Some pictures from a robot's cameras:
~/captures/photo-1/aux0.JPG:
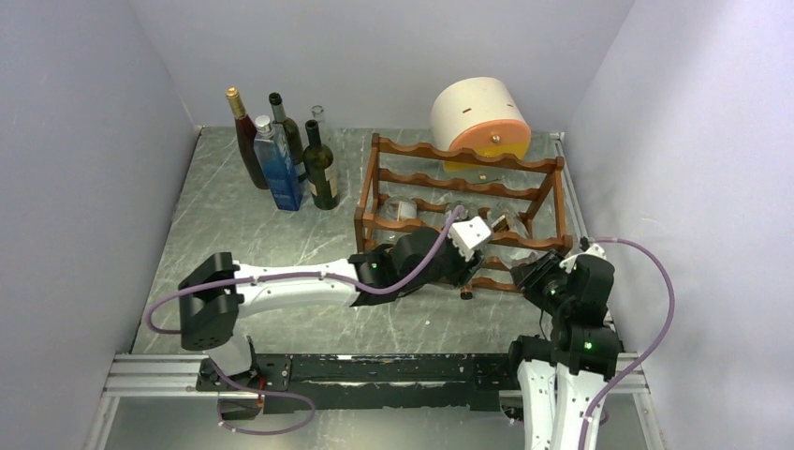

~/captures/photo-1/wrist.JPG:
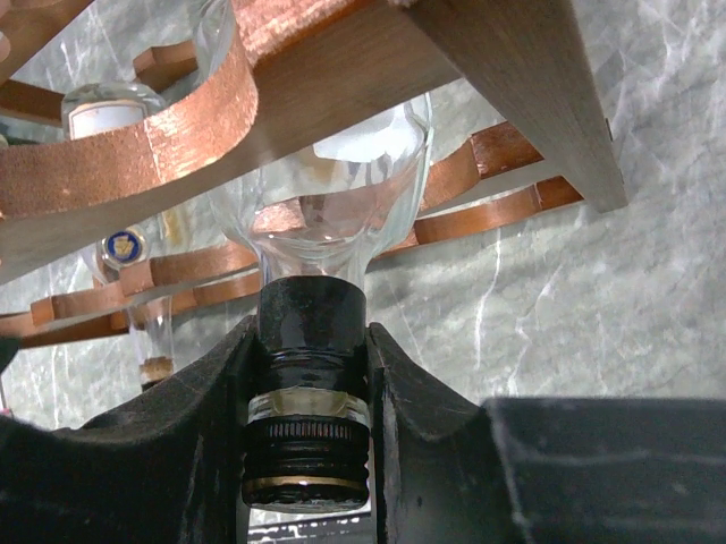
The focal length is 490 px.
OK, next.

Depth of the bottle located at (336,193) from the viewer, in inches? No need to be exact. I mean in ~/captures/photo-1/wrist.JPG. 5 inches
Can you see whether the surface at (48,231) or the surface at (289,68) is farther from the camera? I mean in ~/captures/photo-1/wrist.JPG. the surface at (48,231)
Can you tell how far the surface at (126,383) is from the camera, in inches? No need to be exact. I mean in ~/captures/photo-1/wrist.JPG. 19 inches
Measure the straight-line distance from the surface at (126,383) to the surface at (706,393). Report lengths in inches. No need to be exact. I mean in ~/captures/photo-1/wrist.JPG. 19 inches
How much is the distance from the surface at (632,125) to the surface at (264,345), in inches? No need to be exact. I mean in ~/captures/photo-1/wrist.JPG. 10 inches
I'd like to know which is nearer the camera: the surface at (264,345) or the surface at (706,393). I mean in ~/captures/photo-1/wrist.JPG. the surface at (264,345)
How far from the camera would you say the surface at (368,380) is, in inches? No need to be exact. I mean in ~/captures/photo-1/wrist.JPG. 5 inches
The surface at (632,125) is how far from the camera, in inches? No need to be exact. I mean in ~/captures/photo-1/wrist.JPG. 11 inches
